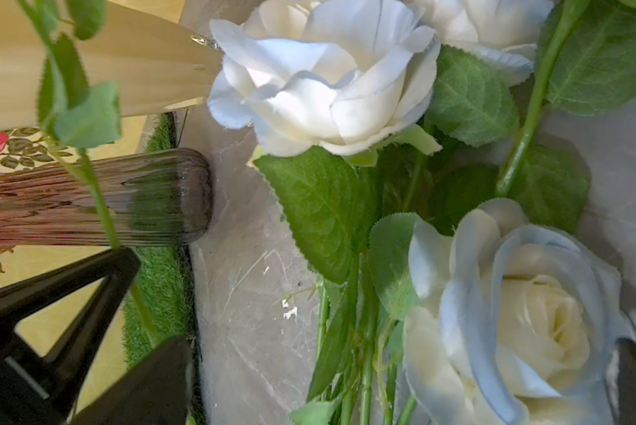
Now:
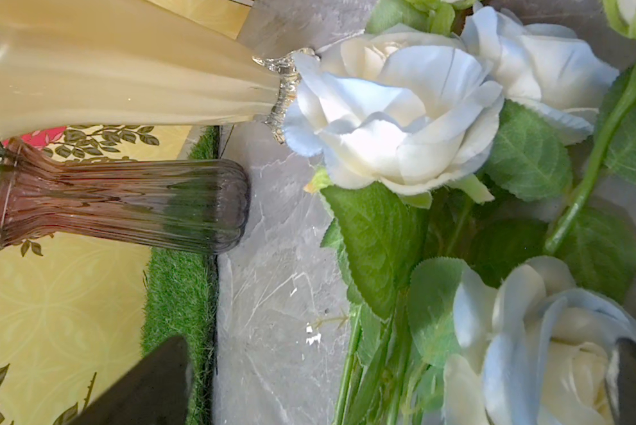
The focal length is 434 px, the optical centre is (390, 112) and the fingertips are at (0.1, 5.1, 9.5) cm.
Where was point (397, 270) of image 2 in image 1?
[353, 233]
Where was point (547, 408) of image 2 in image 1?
[504, 344]
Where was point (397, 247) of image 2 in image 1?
[349, 210]
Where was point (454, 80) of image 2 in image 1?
[386, 30]
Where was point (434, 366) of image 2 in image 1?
[401, 321]
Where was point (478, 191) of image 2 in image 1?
[425, 142]
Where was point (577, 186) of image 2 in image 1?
[523, 125]
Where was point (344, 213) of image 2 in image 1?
[281, 182]
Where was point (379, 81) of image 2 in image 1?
[303, 39]
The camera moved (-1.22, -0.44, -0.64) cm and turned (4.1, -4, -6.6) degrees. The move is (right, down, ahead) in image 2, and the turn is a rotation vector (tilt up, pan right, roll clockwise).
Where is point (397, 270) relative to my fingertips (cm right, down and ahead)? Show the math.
Same point in image 1: (353, 233)
Lens distortion: small
Corrected for the turn = (353, 233) rotated by (-4.1, 4, 6.6) degrees = (367, 263)
Shift in x = 367 - 397 = -30 px
Pixels from centre = 367 - 390 = -23 px
Depth = (focal length * move right - pixels from centre * move ahead) / shift = (434 * (-1.22) - (-23) * (-0.64)) / (-30) = (-529.48 - 14.72) / (-30) = -544.2 / (-30) = 18.1 cm
Right of the camera: about 0.3 cm
Down from the camera: about 6.2 cm
Offset = (right, down, depth) - fingertips = (0.3, 6.2, 18.1) - (0.1, 5.1, 9.5) = (0.2, 1.1, 8.6) cm
Between the fingers? no
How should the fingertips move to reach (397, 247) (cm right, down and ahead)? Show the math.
Same point in image 1: (349, 210)
Lens distortion: small
Corrected for the turn = (349, 210) rotated by (-4.1, 4, 6.6) degrees = (366, 239)
Shift in x = 366 - 397 = -31 px
Pixels from centre = 366 - 390 = -24 px
Depth = (focal length * move right - pixels from centre * move ahead) / shift = (434 * (-1.22) - (-24) * (-0.64)) / (-31) = (-529.48 - 15.36) / (-31) = -544.84 / (-31) = 17.6 cm
Right of the camera: about 0.3 cm
Down from the camera: about 5.1 cm
Offset = (right, down, depth) - fingertips = (0.3, 5.1, 17.6) - (0.1, 5.1, 9.5) = (0.2, 0.0, 8.1) cm
Between the fingers? no
